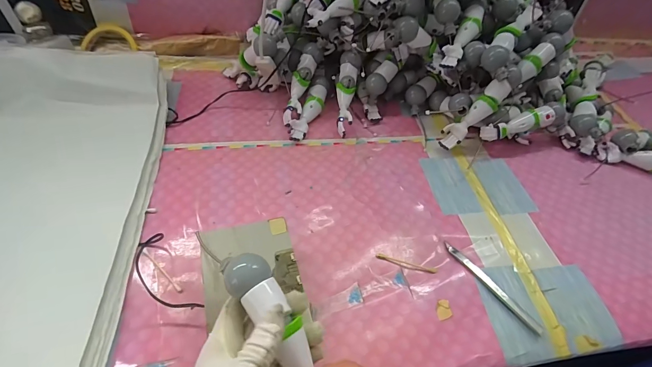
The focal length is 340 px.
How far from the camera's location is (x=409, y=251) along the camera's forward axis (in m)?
0.433

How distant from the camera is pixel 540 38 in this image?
1.795 ft

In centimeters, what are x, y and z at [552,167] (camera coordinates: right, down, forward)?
(36.0, -2.6, 54.8)

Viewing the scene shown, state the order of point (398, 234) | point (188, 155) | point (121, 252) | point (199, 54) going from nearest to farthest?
point (121, 252), point (398, 234), point (188, 155), point (199, 54)

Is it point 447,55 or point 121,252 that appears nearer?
point 121,252

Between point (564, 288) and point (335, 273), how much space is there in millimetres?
273

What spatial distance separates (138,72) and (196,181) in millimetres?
215

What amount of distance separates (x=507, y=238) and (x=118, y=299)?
464 millimetres

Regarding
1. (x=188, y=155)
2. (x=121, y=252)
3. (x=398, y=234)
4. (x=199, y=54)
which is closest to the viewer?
(x=121, y=252)

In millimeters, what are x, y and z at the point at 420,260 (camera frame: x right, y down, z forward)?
(116, 95, 426)

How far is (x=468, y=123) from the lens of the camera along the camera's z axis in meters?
0.528

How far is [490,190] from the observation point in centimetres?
50.4

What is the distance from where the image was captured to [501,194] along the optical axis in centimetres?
49.9

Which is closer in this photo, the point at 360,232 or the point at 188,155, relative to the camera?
the point at 360,232

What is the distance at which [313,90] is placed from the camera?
588mm

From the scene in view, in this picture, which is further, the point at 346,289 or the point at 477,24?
the point at 477,24

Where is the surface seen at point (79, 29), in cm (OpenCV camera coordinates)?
(-43.4, -27.1, 60.7)

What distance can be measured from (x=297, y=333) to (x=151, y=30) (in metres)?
0.619

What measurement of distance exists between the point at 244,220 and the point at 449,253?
261 millimetres

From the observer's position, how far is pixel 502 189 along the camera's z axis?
1.661ft

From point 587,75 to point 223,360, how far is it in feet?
2.446

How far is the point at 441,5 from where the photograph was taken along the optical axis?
518 millimetres

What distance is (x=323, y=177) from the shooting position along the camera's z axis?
501 mm
